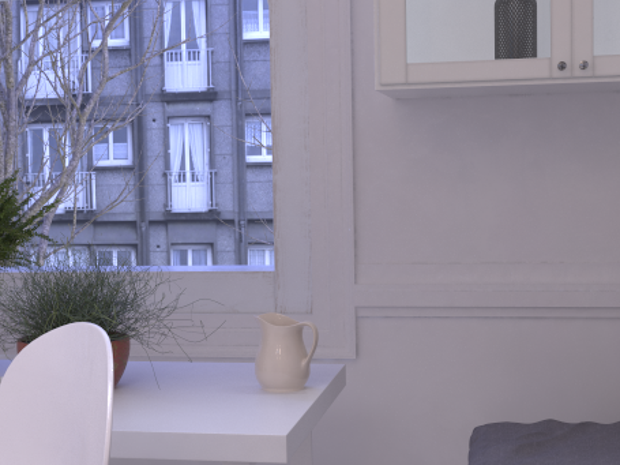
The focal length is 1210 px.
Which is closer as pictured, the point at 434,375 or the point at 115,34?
the point at 434,375

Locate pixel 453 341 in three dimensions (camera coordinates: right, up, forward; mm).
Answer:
(354, -271, 3020)

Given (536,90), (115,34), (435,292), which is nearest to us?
(536,90)

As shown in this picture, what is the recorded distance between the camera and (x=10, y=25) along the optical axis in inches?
190

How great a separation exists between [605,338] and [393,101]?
2.54ft

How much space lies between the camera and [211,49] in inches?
256

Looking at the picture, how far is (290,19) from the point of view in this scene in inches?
121

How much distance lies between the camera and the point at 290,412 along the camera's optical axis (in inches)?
88.4

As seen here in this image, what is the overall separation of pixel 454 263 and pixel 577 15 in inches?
28.6

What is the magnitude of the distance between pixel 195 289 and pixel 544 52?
112 centimetres

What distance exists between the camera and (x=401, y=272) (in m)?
3.02

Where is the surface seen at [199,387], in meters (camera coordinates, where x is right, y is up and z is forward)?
(-0.23, -0.32, 2.51)

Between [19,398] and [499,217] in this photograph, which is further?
[499,217]

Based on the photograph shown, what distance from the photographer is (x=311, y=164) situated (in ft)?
10.0

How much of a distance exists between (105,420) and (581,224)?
1.59m

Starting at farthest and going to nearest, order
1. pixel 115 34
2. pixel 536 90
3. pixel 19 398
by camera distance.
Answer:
pixel 115 34 > pixel 536 90 > pixel 19 398

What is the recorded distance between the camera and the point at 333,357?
305 cm

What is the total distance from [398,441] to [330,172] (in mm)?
698

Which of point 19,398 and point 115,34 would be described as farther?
point 115,34

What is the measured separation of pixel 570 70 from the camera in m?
2.55

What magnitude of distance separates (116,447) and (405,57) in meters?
1.05

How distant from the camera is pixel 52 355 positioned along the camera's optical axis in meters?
1.91

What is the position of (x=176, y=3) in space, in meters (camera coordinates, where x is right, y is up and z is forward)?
(-0.72, 1.23, 6.50)
